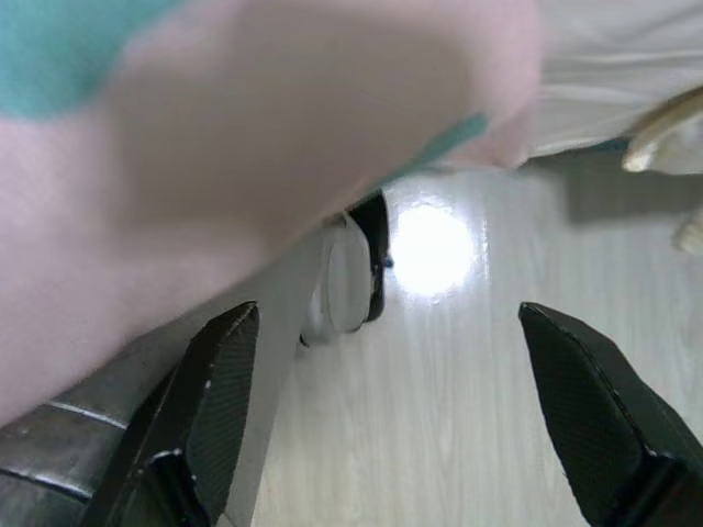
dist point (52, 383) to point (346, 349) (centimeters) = 56.4
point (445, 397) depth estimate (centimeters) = 63.6
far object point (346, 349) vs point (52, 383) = point (346, 349)
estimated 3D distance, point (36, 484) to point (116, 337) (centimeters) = 2.8
